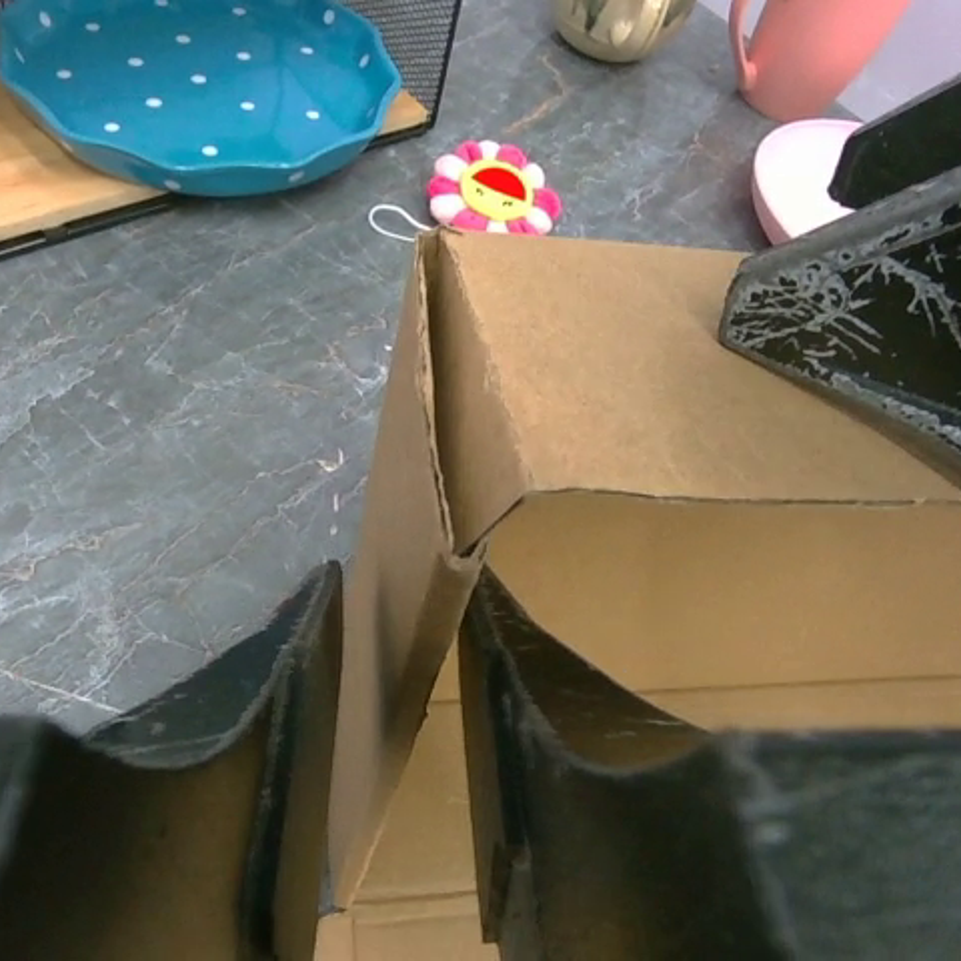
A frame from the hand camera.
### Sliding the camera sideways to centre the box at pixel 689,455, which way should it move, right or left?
Right

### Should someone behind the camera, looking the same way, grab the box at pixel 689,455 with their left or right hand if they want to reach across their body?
Left

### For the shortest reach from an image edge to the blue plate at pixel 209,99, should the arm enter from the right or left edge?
Left

